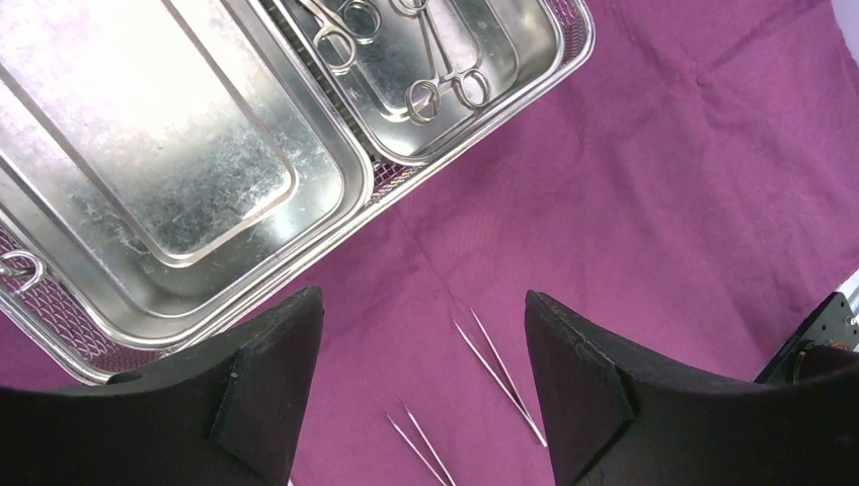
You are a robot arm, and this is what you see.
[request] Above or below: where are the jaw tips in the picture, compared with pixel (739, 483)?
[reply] Above
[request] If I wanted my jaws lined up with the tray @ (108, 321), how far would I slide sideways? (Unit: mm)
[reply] Left 153 millimeters
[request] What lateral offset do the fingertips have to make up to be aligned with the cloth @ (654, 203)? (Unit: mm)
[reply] Right 207 millimeters
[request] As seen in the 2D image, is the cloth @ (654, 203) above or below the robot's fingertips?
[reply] Above
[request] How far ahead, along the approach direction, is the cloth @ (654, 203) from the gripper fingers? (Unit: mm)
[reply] Roughly 201 millimeters
